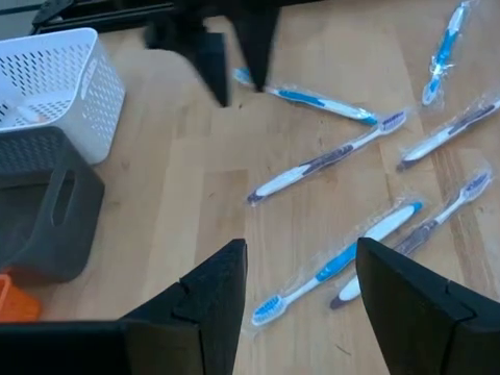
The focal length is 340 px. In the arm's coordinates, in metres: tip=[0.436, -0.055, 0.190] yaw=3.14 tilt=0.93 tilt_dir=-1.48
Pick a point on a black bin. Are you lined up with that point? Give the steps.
Black bin: at (19, 188)
Where the gripper would land if it went straight down: (314, 343)
Error right in the picture ≈ -0.337 m
Error up in the picture ≈ 0.177 m
Picture right, in the arm's axes = (cos(yaw), sin(yaw)) = (cos(3.14), sin(3.14)) = (-1.000, 0.002)
Picture up, in the arm's axes = (-sin(yaw), cos(yaw)) = (-0.002, -1.000)
Move = error right · picture right + error up · picture up = -0.337 · (-1.000, 0.002) + 0.177 · (-0.002, -1.000) = (0.337, -0.178) m
Goal = tip + move = (0.436, -0.055) + (0.337, -0.178) = (0.773, -0.233) m
Length of the move = √(0.337² + (-0.178)²) = 0.381 m
Lined up (within 0.02 m)? 0.381 ≥ 0.02, so no
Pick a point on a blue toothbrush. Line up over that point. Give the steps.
Blue toothbrush: at (341, 108)
Where the gripper would land if it went straight down: (314, 343)
Error right in the picture ≈ 0.048 m
Error up in the picture ≈ 0.233 m
Picture right, in the arm's axes = (cos(yaw), sin(yaw)) = (cos(3.14), sin(3.14)) = (-1.000, 0.002)
Picture up, in the arm's axes = (-sin(yaw), cos(yaw)) = (-0.002, -1.000)
Move = error right · picture right + error up · picture up = 0.048 · (-1.000, 0.002) + 0.233 · (-0.002, -1.000) = (-0.048, -0.233) m
Goal = tip + move = (0.436, -0.055) + (-0.048, -0.233) = (0.388, -0.288) m
Length of the move = √((-0.048)² + (-0.233)²) = 0.238 m
Lined up before moving (within 0.02 m)? 0.238 ≥ 0.02, so no
